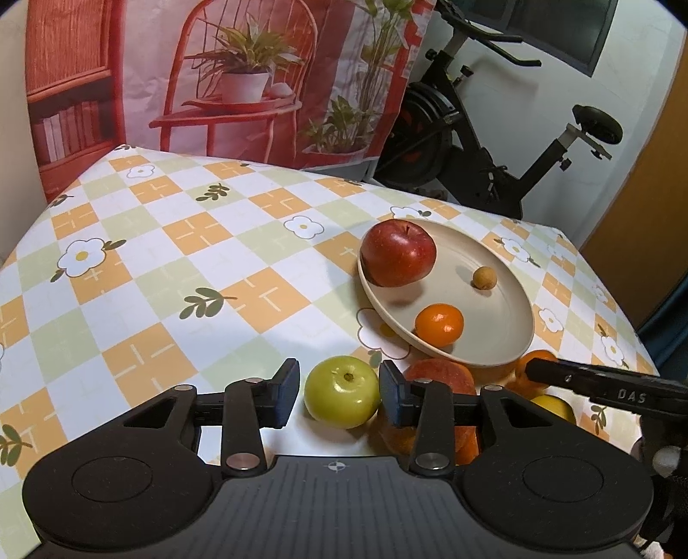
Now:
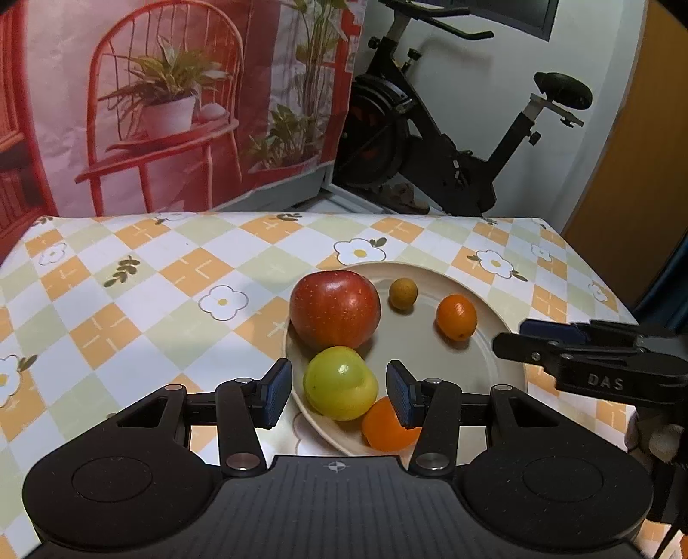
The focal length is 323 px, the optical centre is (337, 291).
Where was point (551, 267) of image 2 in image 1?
[562, 264]
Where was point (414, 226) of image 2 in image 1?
[453, 209]
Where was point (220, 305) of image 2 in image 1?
[301, 228]
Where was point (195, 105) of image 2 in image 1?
[268, 82]
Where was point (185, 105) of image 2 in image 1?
[259, 79]
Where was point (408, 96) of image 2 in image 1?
[455, 109]
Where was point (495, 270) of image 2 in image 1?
[515, 254]
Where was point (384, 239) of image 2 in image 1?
[429, 212]
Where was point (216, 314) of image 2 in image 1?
[298, 233]
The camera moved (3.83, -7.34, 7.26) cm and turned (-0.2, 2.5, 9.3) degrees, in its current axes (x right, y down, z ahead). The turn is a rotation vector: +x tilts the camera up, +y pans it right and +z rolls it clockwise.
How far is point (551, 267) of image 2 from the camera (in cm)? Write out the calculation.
Match in image 1: (562, 264)
Lens distortion: too large to triangulate
Depth by eye ≈ 40.7 cm
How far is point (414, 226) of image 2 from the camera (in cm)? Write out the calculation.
Match in image 1: (453, 209)
Lens distortion: too large to triangulate
Depth by eye ≈ 41.8 cm
